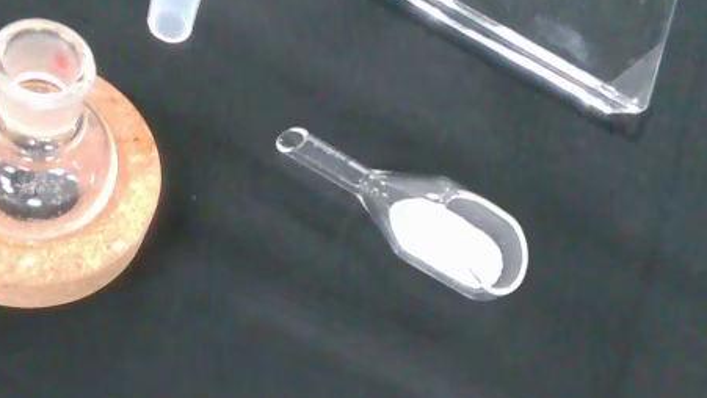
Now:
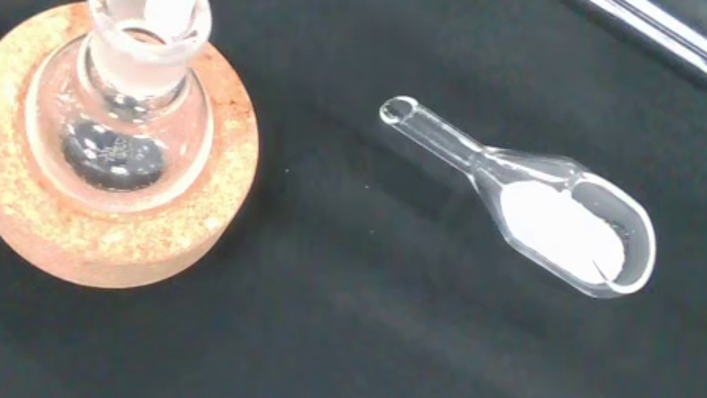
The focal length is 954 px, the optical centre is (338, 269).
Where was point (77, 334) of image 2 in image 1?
[3, 349]
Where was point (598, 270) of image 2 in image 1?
[474, 275]
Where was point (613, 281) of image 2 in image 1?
[491, 285]
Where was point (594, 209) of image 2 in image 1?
[475, 221]
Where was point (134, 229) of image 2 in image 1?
[47, 254]
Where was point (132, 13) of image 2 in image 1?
[30, 67]
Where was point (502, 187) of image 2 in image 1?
[389, 205]
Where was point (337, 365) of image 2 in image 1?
[242, 369]
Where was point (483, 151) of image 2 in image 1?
[369, 173]
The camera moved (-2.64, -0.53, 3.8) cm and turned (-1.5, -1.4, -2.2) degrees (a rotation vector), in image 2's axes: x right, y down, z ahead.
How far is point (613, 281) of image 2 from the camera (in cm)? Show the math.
Same point in image 1: (491, 285)
Lens distortion: small
With the camera's turn undone = (491, 285) rotated by (1.5, 1.4, 2.2) degrees = (515, 266)
Disparity in x = 515 - 613 = -98 px
Pixels from centre = 515 - 338 = 177 px
Depth = (focal length * move right - pixels from centre * move ahead) / disparity = (954 * (-2.64) - 177 * 3.8) / (-98) = (-2518.56 - 672.6) / (-98) = -3191.16 / (-98) = 32.6 cm
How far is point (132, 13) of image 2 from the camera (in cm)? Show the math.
Same point in image 1: (30, 67)
Lens distortion: small
With the camera's turn undone = (30, 67) rotated by (1.5, 1.4, 2.2) degrees = (62, 31)
Disparity in x = 62 - 132 = -70 px
Pixels from centre = 62 - 338 = -276 px
Depth = (focal length * move right - pixels from centre * move ahead) / disparity = (954 * (-2.64) - (-276) * 3.8) / (-70) = (-2518.56 - (-1048.8)) / (-70) = -1469.76 / (-70) = 21.0 cm
